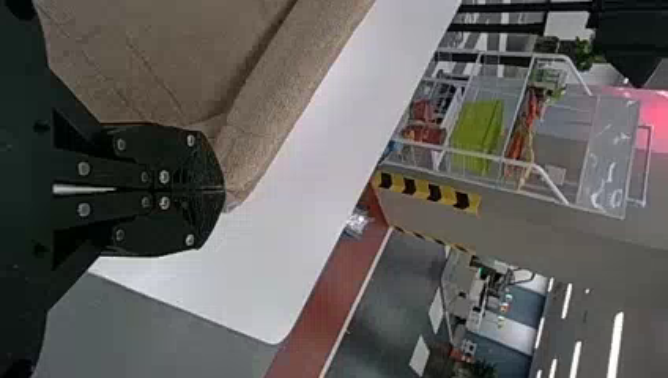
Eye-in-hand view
If I'm looking through this camera, how far away is the spot at pixel column 637, row 263? No need to be exact.
1.9 m
How long would a straight line from the spot at pixel column 191, row 263 to the spot at pixel column 637, row 263 be? No need to be exact.
2.5 m
What distance separates the spot at pixel column 289, row 345 from the camera? No need to be exact.
2.2 m
